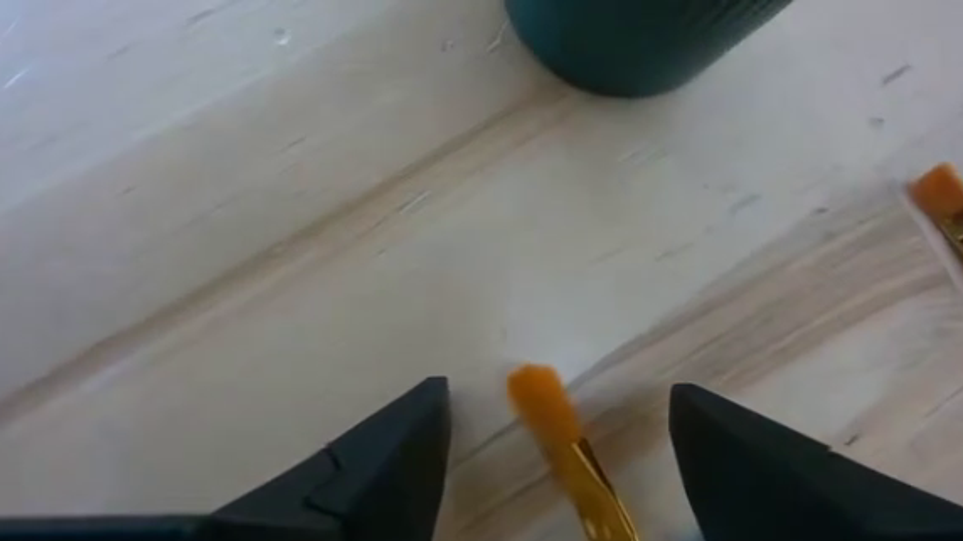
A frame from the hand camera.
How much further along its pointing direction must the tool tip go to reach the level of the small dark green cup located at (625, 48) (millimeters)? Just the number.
8
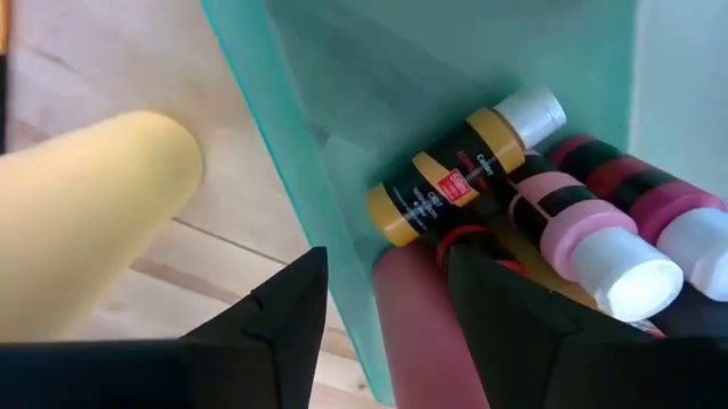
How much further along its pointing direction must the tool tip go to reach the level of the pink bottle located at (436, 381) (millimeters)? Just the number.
13
